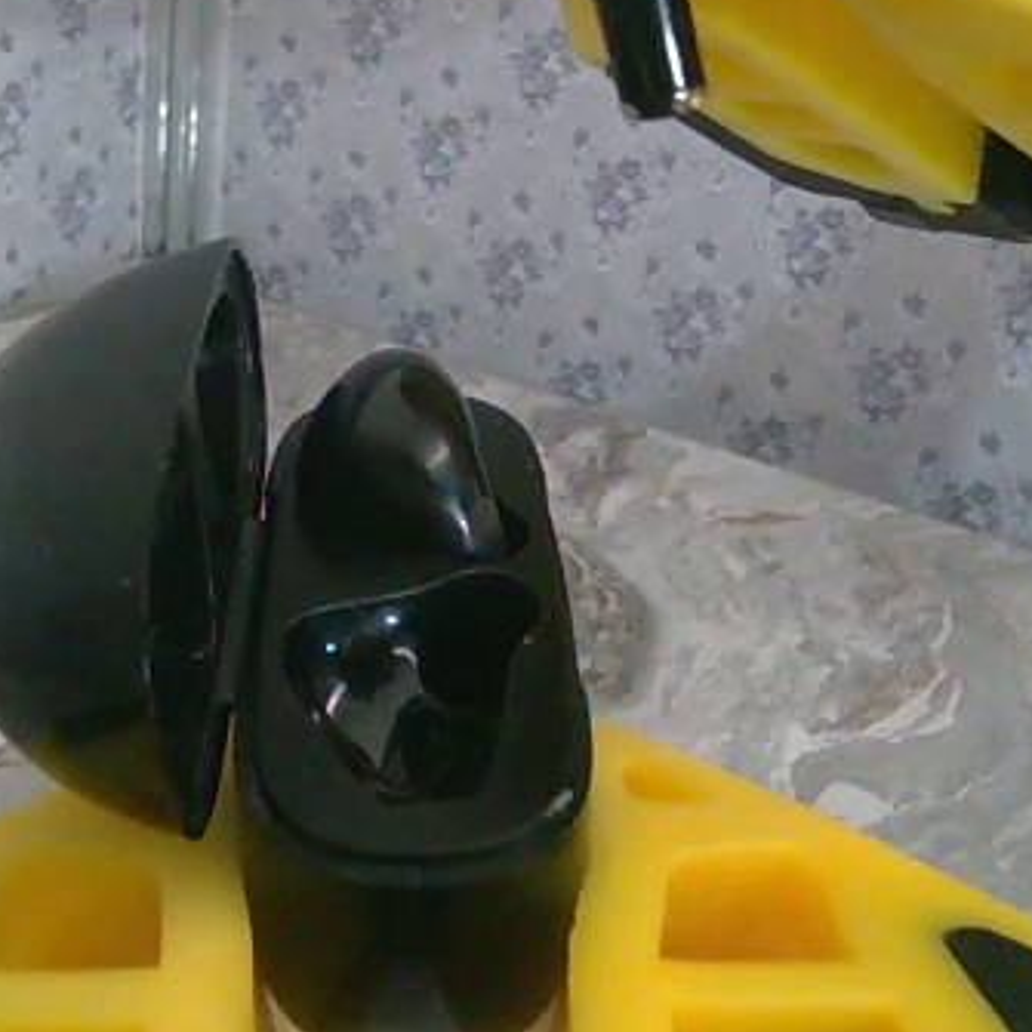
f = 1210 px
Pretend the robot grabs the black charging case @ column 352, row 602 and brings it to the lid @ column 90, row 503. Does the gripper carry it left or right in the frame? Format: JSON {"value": "left"}
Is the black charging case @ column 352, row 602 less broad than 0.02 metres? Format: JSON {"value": false}
